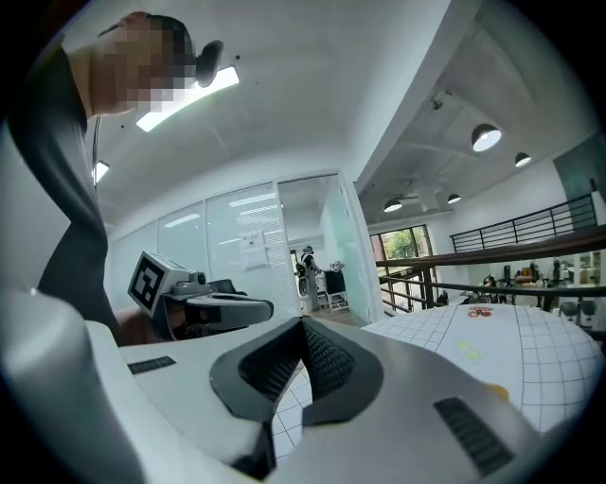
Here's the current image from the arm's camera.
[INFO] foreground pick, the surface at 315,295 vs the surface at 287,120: surface at 287,120
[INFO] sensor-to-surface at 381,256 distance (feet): 16
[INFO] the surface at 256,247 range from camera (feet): 6
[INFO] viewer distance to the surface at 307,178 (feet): 6
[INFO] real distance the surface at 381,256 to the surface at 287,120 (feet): 16
